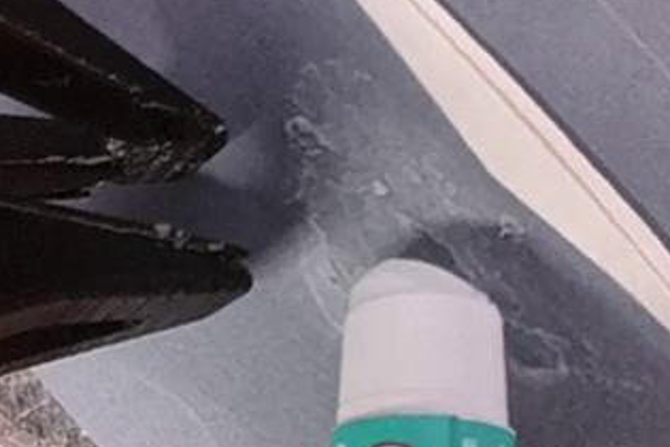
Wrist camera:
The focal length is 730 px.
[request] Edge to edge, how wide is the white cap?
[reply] 0.020 meters
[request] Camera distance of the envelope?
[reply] 0.097 meters
